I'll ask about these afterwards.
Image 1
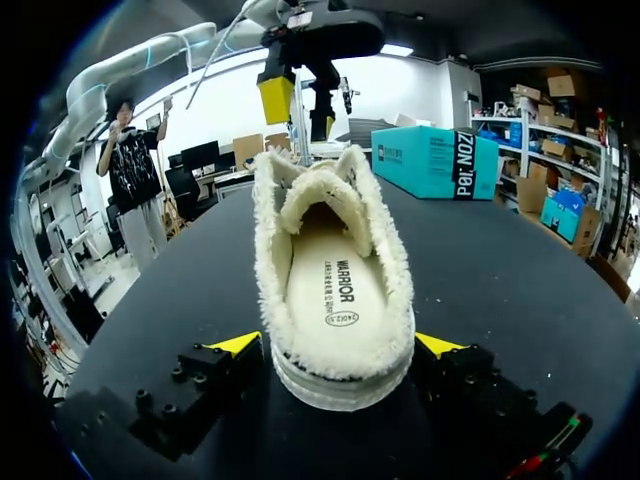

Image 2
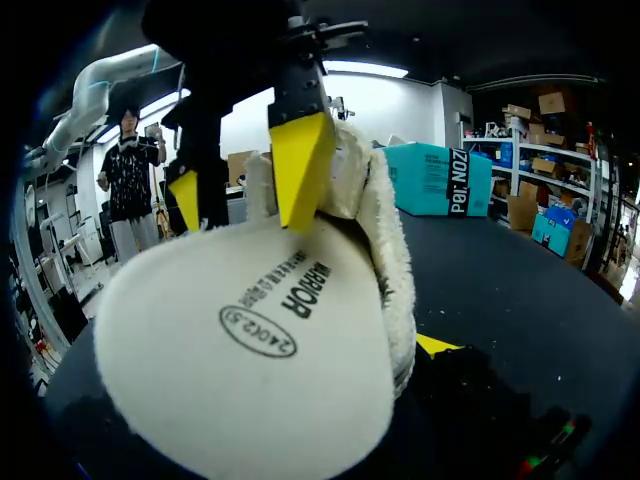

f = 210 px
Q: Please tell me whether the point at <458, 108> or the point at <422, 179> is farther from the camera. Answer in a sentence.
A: Of the point at <458, 108> and the point at <422, 179>, the one with the larger depth is the point at <458, 108>.
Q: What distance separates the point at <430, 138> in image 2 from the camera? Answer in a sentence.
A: Along the camera's viewing axis, the point at <430, 138> in image 2 is 319.2 cm out.
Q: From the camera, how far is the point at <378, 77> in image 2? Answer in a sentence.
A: Seen from the camera, the point at <378, 77> in image 2 lies at a depth of 263.3 cm.
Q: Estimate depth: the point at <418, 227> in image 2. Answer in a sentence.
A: The estimated depth of the point at <418, 227> in image 2 from the camera is 32.6 cm.
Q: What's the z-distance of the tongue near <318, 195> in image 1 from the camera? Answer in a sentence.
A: From where the picture was taken, the tongue near <318, 195> in image 1 is about 12.1 cm away.
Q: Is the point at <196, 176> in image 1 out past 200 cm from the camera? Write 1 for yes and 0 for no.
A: 1
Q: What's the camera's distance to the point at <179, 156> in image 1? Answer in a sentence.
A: Measured from the camera, the point at <179, 156> in image 1 is 192.7 cm away.
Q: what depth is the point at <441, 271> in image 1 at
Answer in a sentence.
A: The point at <441, 271> in image 1 appears at a camera distance of 17.8 cm.
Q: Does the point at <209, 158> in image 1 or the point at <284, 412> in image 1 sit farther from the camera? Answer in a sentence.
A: Of the point at <209, 158> in image 1 and the point at <284, 412> in image 1, the one with the larger depth is the point at <209, 158> in image 1.
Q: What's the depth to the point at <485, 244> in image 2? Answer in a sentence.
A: The camera depth at the point at <485, 244> in image 2 is 25.9 cm.
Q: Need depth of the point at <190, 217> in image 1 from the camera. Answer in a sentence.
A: From where the picture was taken, the point at <190, 217> in image 1 is about 197.3 cm away.
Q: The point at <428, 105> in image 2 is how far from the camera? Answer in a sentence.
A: Measured from the camera, the point at <428, 105> in image 2 is 290.7 cm away.
